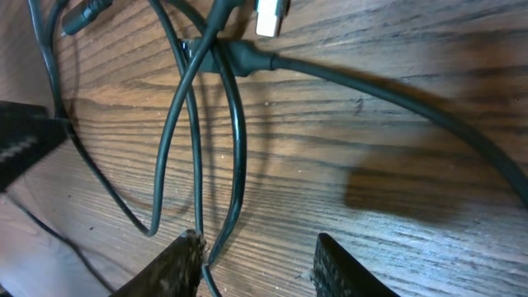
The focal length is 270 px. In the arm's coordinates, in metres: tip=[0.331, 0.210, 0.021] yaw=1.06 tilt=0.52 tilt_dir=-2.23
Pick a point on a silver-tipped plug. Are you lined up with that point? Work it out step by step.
Silver-tipped plug: at (266, 21)
Going straight down, the gripper lands at: (295, 204)
Offset right in the image ≈ -0.013 m
Offset up in the image ≈ 0.075 m
Image right, in the arm's axes = (cos(yaw), sin(yaw)) = (cos(1.06), sin(1.06)) = (0.489, 0.872)
Image up, in the arm's axes = (-sin(yaw), cos(yaw)) = (-0.872, 0.489)
Move = offset right · image right + offset up · image up = -0.013 · (0.489, 0.872) + 0.075 · (-0.872, 0.489) = (-0.072, 0.025) m
New position = tip + move = (0.331, 0.210) + (-0.072, 0.025) = (0.259, 0.235) m
Distance to move = √((-0.072)² + 0.025²) = 0.076 m
Lined up (within 0.02 m)? 0.076 ≥ 0.02, so no
